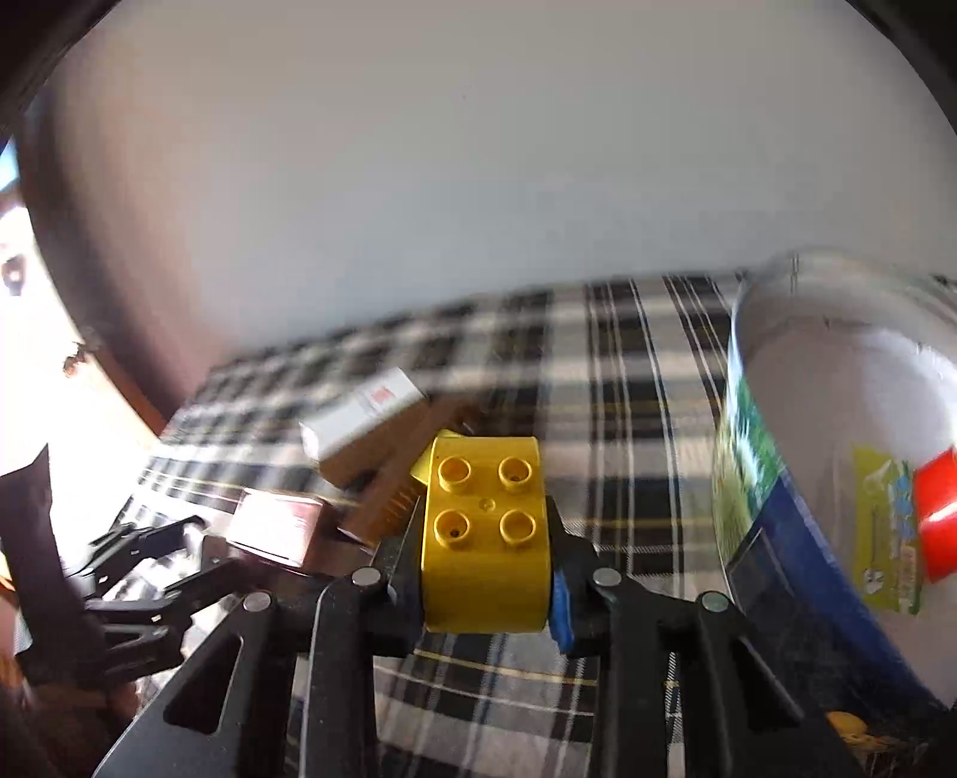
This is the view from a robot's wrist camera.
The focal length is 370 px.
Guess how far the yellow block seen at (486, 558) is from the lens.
The camera is 0.085 m from the yellow block seen at (486, 558).
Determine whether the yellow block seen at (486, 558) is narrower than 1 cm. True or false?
False.
